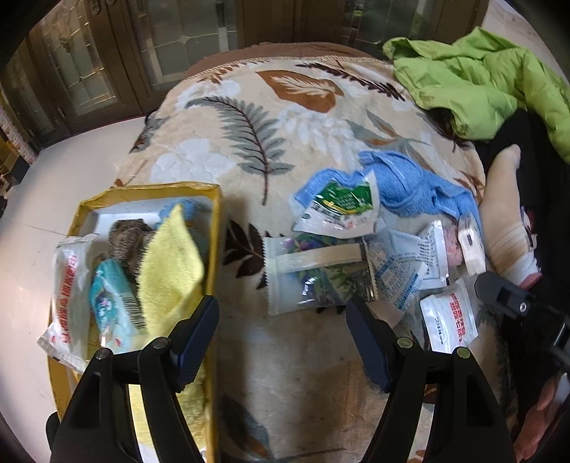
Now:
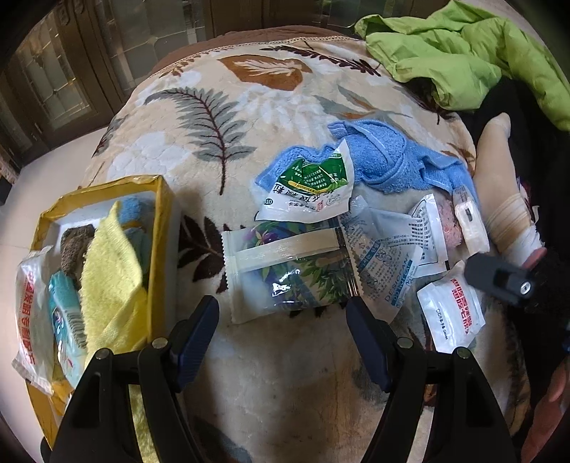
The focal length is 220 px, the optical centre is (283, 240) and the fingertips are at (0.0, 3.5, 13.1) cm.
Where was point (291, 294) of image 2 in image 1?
[321, 294]
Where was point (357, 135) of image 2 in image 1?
[383, 165]
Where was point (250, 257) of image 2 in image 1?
[289, 261]
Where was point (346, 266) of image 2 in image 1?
[366, 275]
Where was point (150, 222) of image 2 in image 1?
[202, 223]
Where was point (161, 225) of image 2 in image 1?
[218, 228]
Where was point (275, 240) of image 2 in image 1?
[310, 249]
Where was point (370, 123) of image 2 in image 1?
[394, 155]
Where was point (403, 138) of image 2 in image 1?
[421, 171]
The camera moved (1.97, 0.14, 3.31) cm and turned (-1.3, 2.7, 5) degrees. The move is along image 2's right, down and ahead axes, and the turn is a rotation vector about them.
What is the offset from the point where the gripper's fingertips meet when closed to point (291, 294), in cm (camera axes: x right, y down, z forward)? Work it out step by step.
Same point in image 1: (321, 294)
Lens distortion: small
With the camera's turn undone = (321, 294) rotated by (1.3, -2.7, -5) degrees = (315, 285)
Disparity in x = 315 - 291 = 24 px
Pixels from centre = 315 - 283 = 32 px
Depth = (focal length * move right - pixels from centre * move ahead) / disparity = (220 * 1.97 - 32 * 3.31) / 24 = (433.4 - 105.92) / 24 = 327.48 / 24 = 13.6 cm
Right of the camera = (x - centre x) * depth / focal length = (291 - 283) * 13.6 / 220 = 0.5 cm
Down from the camera = (y - centre y) * depth / focal length = (294 - 240) * 13.6 / 220 = 3.3 cm
From the fingertips = (right, down, depth) - fingertips = (0.5, 3.3, 13.6) - (0.0, 3.5, 13.1) = (0.5, -0.2, 0.5) cm
Is that point where the fingertips would close? maybe
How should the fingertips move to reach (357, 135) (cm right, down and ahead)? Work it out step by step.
Same point in image 1: (383, 165)
Lens distortion: too large to triangulate
Depth by eye: about 16.3 cm
Right of the camera: about 6.3 cm
Down from the camera: about -8.9 cm
From the fingertips = (right, down, depth) - fingertips = (6.3, -8.9, 16.3) - (0.0, 3.5, 13.1) = (6.3, -12.4, 3.2) cm
Is that point where the fingertips would close? no
